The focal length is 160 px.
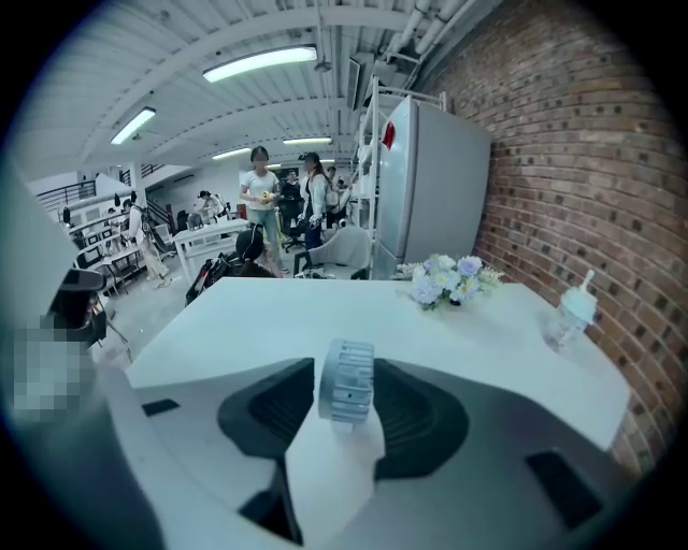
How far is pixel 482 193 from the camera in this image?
0.72m

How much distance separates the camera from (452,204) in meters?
0.75

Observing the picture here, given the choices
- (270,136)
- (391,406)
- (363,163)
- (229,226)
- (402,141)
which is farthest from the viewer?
(270,136)

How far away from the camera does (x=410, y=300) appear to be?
1.319 feet

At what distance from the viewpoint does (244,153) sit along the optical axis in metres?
3.70

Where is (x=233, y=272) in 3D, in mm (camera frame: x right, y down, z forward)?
(-700, -30, 905)

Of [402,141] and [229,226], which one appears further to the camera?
[229,226]

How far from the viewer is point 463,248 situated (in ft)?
2.87

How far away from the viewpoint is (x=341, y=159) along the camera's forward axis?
14.741 feet

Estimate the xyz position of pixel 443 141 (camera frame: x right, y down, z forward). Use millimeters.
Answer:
(490, -679, 594)

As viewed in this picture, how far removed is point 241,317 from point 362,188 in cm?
187.6

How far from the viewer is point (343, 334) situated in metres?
0.30

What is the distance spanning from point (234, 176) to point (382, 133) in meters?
5.25

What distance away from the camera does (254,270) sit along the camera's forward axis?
38.09 inches

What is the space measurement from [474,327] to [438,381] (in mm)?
356

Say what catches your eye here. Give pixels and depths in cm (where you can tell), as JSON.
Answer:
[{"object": "fan", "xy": [346, 384]}, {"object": "straw", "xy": [587, 279]}, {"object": "fridge", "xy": [430, 184], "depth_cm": 70.0}, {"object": "white table", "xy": [248, 323], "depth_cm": 31.2}]

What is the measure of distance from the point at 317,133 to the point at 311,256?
14.447ft

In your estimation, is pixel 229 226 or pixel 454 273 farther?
pixel 229 226
